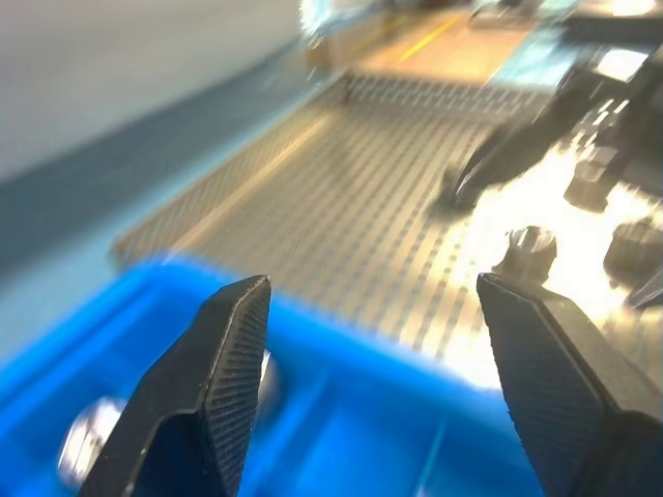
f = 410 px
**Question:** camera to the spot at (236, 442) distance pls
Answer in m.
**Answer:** 0.073 m

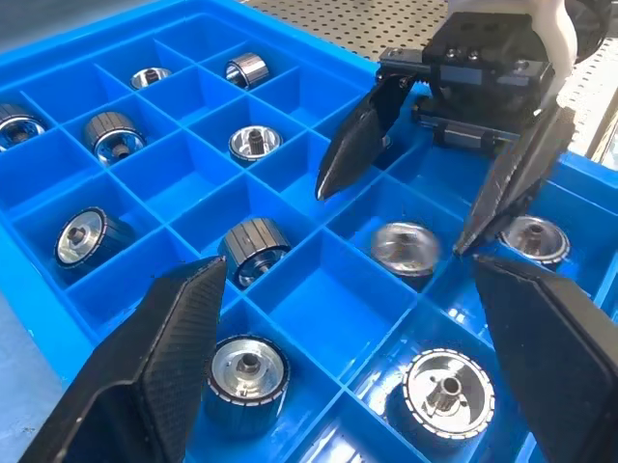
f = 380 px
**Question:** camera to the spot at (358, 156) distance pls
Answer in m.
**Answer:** 0.188 m

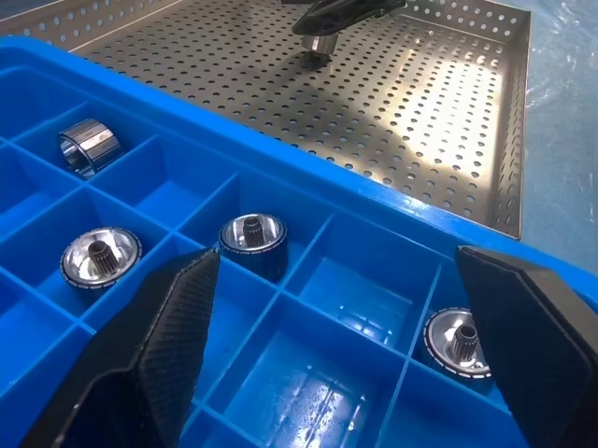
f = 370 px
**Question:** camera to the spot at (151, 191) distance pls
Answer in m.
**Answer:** 0.218 m

